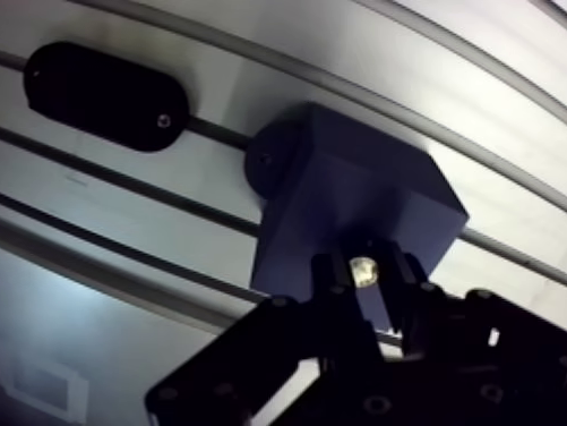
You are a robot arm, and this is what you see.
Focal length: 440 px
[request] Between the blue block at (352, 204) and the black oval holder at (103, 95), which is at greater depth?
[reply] The black oval holder.
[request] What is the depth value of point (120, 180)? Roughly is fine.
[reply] About 26 centimetres.
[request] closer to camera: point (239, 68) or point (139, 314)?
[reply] Point (239, 68).
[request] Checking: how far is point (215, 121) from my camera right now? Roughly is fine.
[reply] About 23 centimetres.
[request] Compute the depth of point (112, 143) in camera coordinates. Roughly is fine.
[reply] About 24 centimetres.
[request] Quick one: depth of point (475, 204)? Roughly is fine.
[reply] About 25 centimetres.
